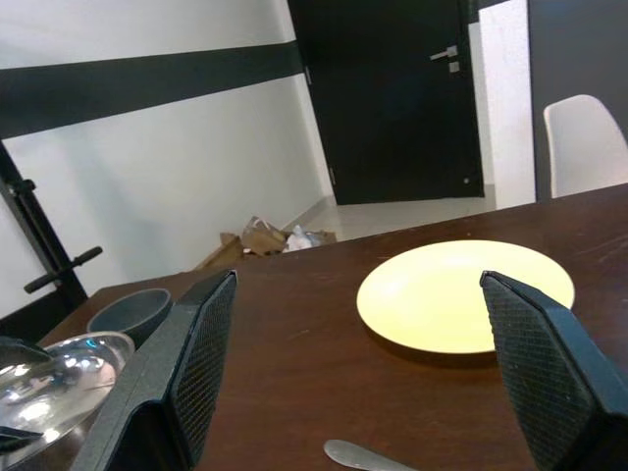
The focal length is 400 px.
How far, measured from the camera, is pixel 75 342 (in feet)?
1.203

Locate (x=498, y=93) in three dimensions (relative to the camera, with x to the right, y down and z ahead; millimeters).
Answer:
(588, -435, 1260)

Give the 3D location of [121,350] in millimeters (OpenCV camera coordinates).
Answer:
(-176, 110, 351)

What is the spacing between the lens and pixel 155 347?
74mm

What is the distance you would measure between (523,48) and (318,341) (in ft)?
3.955

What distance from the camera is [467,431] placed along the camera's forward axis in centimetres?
24.9

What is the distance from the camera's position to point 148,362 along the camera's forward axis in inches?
2.79

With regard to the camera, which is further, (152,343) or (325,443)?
(325,443)

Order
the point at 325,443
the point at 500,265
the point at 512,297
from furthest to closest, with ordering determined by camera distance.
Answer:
1. the point at 500,265
2. the point at 325,443
3. the point at 512,297

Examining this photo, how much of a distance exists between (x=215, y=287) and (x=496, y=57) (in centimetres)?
138.9

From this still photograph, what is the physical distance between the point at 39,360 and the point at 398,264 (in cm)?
36.9

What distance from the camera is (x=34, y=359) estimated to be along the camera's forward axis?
342 millimetres

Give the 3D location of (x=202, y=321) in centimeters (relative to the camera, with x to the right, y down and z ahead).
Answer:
(-2.4, 1.9, 8.2)

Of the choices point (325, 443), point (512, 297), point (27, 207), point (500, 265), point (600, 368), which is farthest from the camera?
point (27, 207)

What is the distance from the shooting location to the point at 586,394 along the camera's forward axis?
0.214ft

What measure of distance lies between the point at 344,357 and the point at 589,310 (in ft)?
0.683

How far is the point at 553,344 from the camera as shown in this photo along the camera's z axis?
0.076 m

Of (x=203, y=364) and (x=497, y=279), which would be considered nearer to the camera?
(x=203, y=364)

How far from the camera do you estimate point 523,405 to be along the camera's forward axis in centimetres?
8.7

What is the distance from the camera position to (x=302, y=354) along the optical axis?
14.82 inches

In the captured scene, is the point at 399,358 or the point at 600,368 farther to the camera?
the point at 399,358

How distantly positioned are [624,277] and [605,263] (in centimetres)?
2.8

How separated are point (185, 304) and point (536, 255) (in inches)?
15.85
